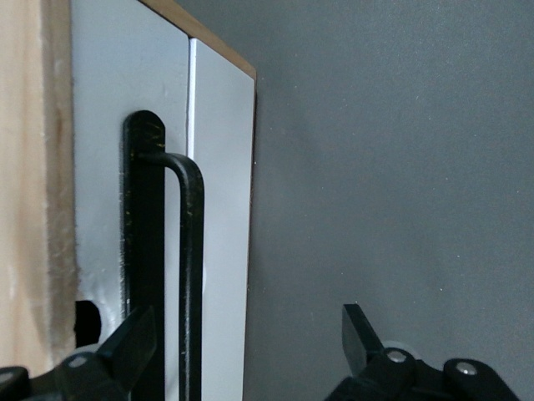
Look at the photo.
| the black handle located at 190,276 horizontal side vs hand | Left. |
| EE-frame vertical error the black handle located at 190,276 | Up: 2.6 cm. |
